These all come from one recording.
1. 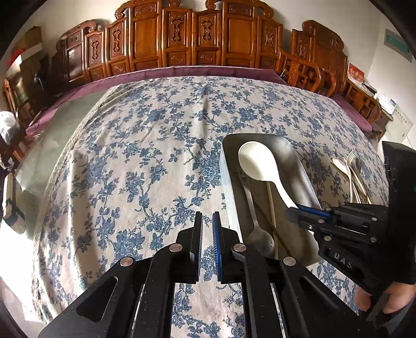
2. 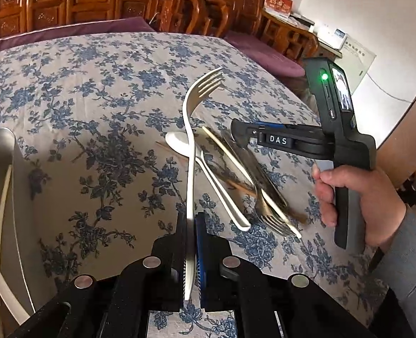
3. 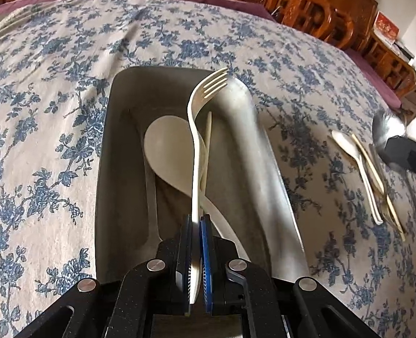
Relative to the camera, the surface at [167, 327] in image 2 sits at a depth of 13.8 centimeters.
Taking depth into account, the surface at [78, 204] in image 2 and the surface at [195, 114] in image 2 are 20.9 centimeters apart.
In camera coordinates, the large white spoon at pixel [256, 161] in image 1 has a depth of 22.3 centimeters.
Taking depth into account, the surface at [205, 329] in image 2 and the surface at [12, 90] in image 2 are 42.4 centimeters apart.
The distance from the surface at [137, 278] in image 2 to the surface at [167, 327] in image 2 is 11.1 centimeters.
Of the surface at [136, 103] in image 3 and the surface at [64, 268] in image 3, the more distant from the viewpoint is the surface at [136, 103] in image 3.
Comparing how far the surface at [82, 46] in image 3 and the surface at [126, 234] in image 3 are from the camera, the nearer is the surface at [126, 234] in image 3.
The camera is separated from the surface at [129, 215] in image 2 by 19.1 centimeters.
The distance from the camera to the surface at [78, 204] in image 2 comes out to 17.9 centimeters.
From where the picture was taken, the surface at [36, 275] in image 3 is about 11.5 centimeters away.
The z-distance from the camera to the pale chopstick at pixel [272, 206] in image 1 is 23.1 centimeters.
